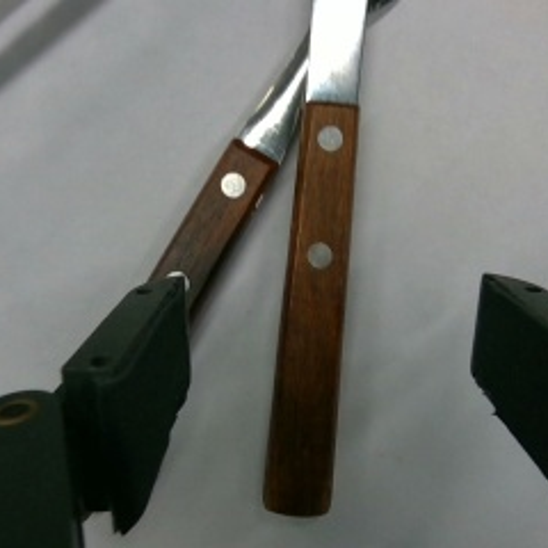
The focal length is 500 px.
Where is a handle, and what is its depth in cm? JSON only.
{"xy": [300, 473], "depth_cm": 11.5}
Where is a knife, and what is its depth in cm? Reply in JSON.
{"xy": [243, 176], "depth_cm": 11.7}
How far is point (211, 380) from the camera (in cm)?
12.4
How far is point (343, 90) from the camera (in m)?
0.120
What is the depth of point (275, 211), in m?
0.126
